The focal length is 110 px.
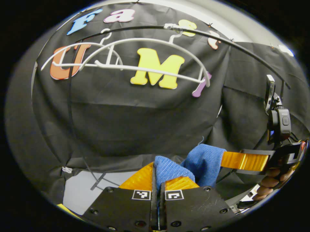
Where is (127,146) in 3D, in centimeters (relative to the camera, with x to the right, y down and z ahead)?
(-25.3, 30.9, 86.6)

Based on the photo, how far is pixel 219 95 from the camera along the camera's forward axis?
812mm

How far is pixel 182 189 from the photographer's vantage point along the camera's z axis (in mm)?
62

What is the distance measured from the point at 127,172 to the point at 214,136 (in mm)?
1150

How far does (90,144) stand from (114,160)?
34.8cm

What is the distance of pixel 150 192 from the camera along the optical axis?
60 mm

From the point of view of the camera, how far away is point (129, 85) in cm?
61.1

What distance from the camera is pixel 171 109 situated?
2.621 feet

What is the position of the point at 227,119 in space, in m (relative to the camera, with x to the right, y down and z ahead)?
(0.799, 0.037, 0.932)

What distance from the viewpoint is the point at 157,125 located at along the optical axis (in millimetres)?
836

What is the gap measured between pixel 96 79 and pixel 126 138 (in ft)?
1.850

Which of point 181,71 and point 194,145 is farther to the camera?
point 194,145

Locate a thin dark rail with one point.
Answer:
(243, 48)

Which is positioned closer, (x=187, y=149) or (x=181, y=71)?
(x=181, y=71)

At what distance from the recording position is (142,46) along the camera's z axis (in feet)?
1.651

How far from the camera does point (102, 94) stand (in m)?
0.572

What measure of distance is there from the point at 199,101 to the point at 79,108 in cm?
93.1

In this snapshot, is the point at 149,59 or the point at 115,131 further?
the point at 115,131
